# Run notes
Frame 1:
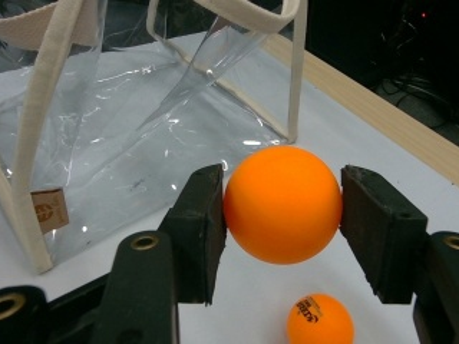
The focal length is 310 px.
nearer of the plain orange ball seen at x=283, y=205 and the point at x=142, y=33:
plain orange ball seen at x=283, y=205
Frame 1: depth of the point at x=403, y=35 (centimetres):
157.2
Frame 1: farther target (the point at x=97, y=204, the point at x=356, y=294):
point at x=97, y=204
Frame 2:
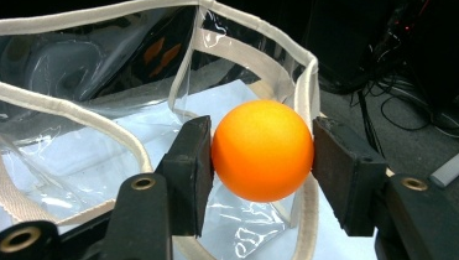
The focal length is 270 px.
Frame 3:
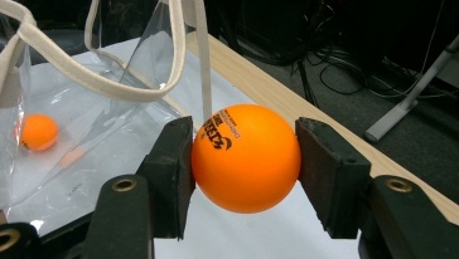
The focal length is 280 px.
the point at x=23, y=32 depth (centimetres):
14.3
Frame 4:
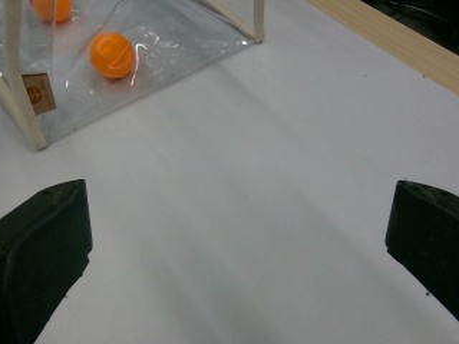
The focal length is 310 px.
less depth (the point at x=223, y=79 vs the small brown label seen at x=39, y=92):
small brown label seen at x=39, y=92
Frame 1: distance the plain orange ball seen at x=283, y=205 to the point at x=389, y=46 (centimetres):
179.6
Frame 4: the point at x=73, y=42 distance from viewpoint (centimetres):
32.0
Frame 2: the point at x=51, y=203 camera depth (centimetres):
31.0
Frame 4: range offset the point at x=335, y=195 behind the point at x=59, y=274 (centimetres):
17.2
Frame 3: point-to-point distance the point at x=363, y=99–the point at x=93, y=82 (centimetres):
160.5
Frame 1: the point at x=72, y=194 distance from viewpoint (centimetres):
27.0
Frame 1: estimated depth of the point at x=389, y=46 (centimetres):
154.0
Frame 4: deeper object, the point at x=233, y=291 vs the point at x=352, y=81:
point at x=352, y=81
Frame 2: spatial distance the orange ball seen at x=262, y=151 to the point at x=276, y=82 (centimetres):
18.9
